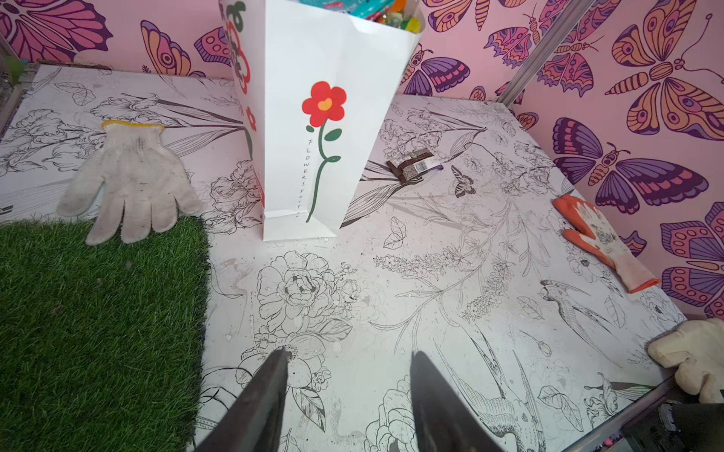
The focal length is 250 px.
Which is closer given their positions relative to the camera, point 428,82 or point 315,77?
point 315,77

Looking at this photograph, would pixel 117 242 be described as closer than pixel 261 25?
No

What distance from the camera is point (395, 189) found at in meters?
0.487

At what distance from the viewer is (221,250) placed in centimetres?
34.5

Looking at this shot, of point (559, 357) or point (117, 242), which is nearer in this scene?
point (117, 242)

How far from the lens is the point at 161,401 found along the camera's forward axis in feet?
0.803

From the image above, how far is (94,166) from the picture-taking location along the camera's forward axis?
35.2cm

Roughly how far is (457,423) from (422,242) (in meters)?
0.391

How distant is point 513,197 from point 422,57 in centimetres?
40.3

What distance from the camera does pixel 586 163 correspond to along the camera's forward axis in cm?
68.6

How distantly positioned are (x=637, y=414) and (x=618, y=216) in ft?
1.506

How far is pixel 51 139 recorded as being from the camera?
36.6cm

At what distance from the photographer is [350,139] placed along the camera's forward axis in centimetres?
25.5

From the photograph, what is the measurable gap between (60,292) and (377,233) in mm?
387

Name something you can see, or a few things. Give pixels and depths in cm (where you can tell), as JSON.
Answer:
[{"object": "orange glove", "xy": [604, 238], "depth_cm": 54.4}, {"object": "dark brown bar", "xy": [411, 166], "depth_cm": 50.4}, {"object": "grass mat", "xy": [98, 313], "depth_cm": 26.4}, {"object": "white paper bag", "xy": [313, 157], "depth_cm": 26.3}, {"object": "white glove", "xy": [129, 183], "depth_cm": 34.9}, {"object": "cream glove", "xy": [689, 360]}]

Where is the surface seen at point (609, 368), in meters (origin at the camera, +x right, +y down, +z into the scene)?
(0.414, 0.218, 0.401)

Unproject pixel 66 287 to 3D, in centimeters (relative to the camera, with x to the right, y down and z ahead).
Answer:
(-29.8, 6.7, 26.9)

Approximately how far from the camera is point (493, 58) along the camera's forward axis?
28.87 inches
